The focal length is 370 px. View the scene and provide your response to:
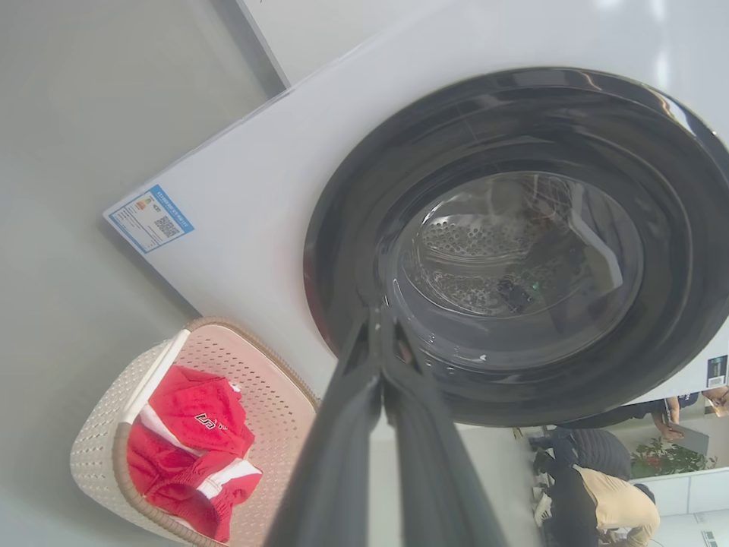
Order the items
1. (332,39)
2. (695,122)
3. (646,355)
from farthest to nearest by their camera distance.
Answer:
(332,39) > (646,355) > (695,122)

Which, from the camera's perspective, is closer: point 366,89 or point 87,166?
point 366,89

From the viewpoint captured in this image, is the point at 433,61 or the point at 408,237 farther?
the point at 408,237

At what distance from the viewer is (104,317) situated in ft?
1.747

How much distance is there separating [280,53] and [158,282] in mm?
735

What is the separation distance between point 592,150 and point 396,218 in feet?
0.666

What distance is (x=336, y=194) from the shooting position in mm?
406

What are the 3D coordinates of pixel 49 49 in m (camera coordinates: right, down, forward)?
(-0.472, -0.337, 0.583)

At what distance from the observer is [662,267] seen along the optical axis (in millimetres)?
375

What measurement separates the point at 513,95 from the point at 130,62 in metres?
0.721

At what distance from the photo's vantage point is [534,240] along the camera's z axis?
0.447 metres

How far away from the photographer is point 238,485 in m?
0.472

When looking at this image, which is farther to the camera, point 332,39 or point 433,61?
point 332,39

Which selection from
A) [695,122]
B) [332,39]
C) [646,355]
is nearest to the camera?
[695,122]

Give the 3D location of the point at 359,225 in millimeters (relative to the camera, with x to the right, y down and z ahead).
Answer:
(-4, -54, 427)

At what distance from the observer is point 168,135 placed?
73.9 cm

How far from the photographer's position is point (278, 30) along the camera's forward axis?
996 mm

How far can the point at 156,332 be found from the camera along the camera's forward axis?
59.2 cm

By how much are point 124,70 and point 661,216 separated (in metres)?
0.853

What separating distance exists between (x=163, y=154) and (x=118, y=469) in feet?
1.849

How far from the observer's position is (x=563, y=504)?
282.3 cm

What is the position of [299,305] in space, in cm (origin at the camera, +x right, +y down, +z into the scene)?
(-9.4, 4.8, 56.1)

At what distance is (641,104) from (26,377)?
683 mm
